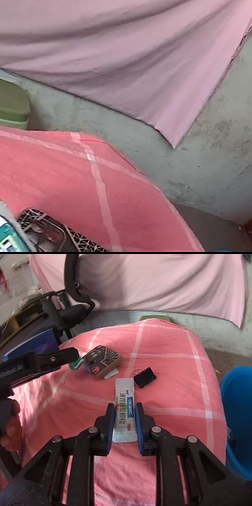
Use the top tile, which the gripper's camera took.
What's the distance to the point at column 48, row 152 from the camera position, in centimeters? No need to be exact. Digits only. 25
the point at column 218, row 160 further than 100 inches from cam no
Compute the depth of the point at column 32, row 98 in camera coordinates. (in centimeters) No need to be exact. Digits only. 103
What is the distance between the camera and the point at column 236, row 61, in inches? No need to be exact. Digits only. 50
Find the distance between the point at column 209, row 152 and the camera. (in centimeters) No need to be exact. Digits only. 151
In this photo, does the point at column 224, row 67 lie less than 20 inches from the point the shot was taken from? no
